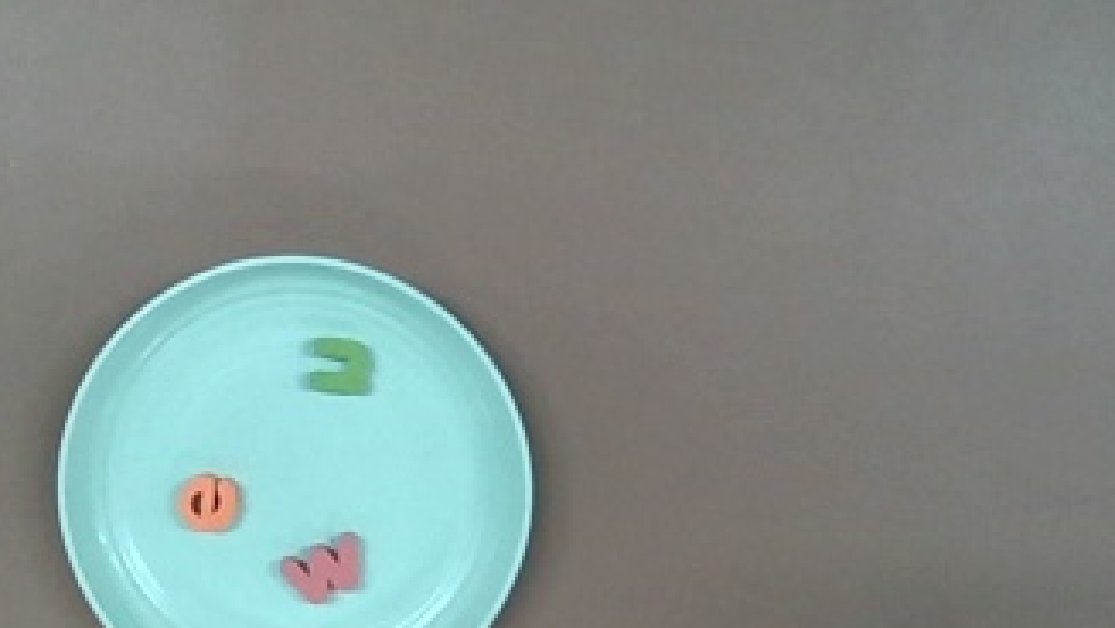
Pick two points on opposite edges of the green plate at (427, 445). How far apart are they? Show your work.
Actual size ~ 20.1 cm
Edge pixels: (56, 489), (533, 489)
Size in the image = 533 - 56 = 477 px
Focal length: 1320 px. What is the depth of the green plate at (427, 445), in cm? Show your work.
Depth = focal length * actual size / size in the image = 1320 * 20.1 / 477 = 55.6 cm
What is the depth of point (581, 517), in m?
0.576
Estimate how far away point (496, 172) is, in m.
0.558
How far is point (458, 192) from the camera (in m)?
0.559
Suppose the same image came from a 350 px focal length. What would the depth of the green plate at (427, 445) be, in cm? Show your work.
Depth = focal length * actual size / size in the image = 350 * 20.1 / 477 = 14.7 cm
